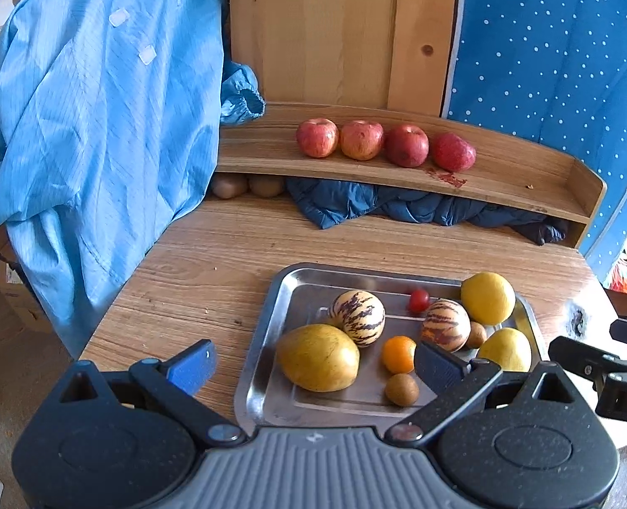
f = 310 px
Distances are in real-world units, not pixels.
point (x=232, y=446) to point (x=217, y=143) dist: 17.1 inches
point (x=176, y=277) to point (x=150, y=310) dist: 2.1 inches
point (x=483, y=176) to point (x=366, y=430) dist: 19.2 inches
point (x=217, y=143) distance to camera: 16.5 inches
